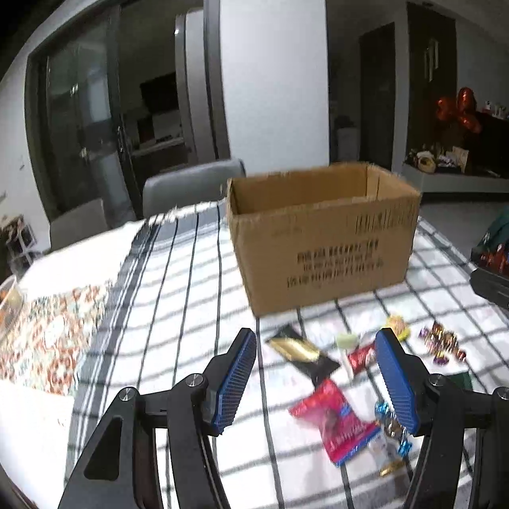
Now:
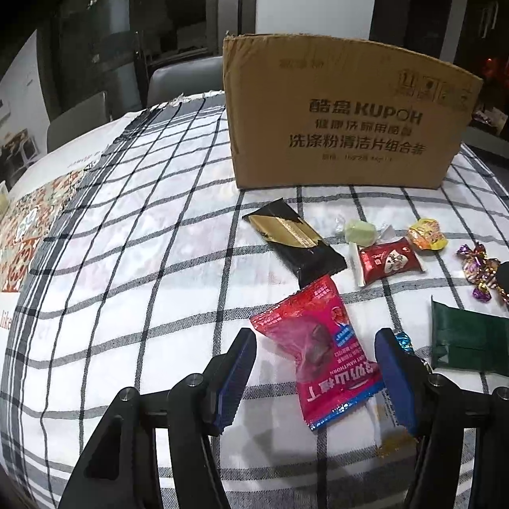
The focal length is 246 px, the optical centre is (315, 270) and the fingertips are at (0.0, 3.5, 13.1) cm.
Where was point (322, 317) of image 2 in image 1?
[331, 403]
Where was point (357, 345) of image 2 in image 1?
[354, 415]
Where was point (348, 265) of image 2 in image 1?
[341, 365]
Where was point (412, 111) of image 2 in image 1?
[370, 241]
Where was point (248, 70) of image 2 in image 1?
[251, 241]
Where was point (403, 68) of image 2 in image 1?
[358, 215]
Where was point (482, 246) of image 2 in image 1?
[439, 324]
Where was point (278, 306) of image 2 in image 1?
[303, 400]
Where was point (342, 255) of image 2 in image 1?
[336, 360]
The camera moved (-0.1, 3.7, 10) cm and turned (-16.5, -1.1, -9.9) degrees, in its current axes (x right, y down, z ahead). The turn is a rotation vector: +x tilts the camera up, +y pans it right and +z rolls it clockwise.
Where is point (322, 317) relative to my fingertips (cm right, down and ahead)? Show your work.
In image 1: (331, 403)
Lens distortion: too large to triangulate
Depth by eye ≈ 13.5 cm
Right of the camera = (x - centre x) · depth / focal length = (322 - 315) · 13.5 / 246 = 0.4 cm
Down from the camera = (y - centre y) · depth / focal length = (317 - 270) · 13.5 / 246 = 2.6 cm
Offset = (right, down, depth) - fingertips = (0.4, 2.6, 13.5) - (0.0, 3.5, 13.1) = (0.4, -0.9, 0.4) cm
If I closed now, would that point be between the fingertips? maybe
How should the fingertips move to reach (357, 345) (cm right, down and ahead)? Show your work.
In image 1: (354, 415)
Lens distortion: large, but it mostly cancels out here
Corrected for the turn = (354, 415) rotated by (16.5, 1.1, 9.9) degrees = (337, 336)
Parallax in x = 337 - 357 = -20 px
Pixels from centre = 337 - 315 = 22 px
Depth = (focal length · move right - pixels from centre · move ahead) / parallax = (246 · (-0.1) - 22 · 10) / (-20) = (-24.6 - 220) / (-20) = -244.6 / (-20) = 12.2 cm
Right of the camera ≈ 2.2 cm
Down from the camera ≈ 3.9 cm
Offset = (right, down, depth) - fingertips = (2.2, 3.9, 12.2) - (0.0, 3.5, 13.1) = (2.2, 0.4, -0.9) cm
If I closed now, would that point be between the fingertips? maybe
